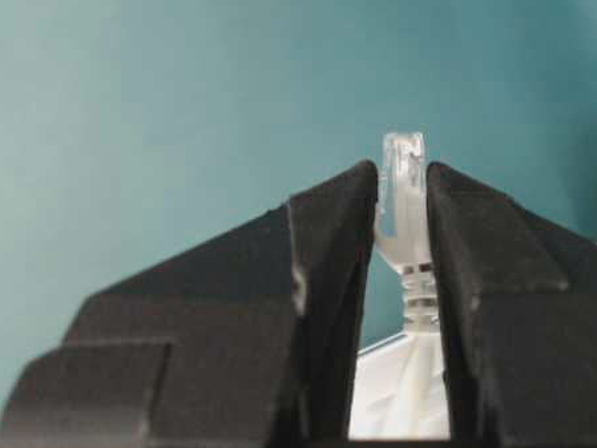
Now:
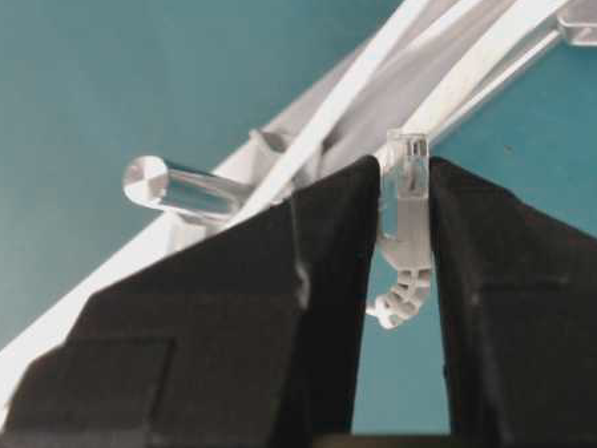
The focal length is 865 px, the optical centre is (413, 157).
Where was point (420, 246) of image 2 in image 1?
moved
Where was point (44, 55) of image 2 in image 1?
out of view
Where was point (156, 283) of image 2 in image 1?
on the gripper
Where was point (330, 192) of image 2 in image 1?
on the gripper
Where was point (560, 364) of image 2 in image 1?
on the gripper
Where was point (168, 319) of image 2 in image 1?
on the gripper
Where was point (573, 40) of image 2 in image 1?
out of view
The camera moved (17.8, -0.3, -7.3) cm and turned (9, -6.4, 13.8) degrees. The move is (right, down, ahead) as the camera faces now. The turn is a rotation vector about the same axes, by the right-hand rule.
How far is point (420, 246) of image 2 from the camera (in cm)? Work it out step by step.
Same point in image 1: it moved, so can't triangulate
Depth ≈ 16.3 cm
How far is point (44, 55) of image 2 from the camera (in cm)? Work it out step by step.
Same point in image 1: out of view, so can't triangulate
Depth ≈ 31.3 cm
